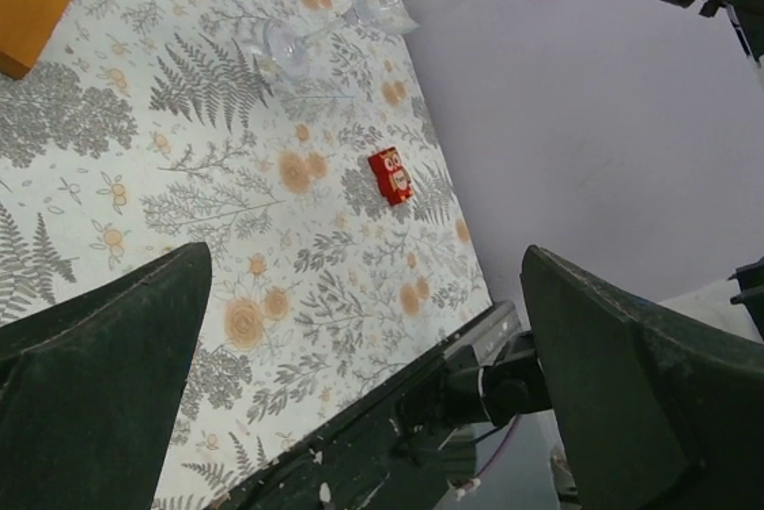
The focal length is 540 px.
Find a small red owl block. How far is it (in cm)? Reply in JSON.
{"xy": [392, 177], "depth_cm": 67.3}
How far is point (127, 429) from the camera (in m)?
0.099
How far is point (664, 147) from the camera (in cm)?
73.5
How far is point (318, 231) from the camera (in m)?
0.554
